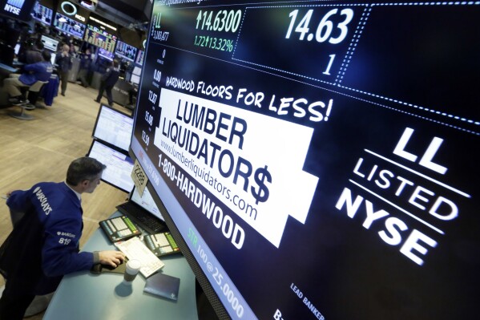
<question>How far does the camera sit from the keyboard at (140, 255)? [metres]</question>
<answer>1.92</answer>
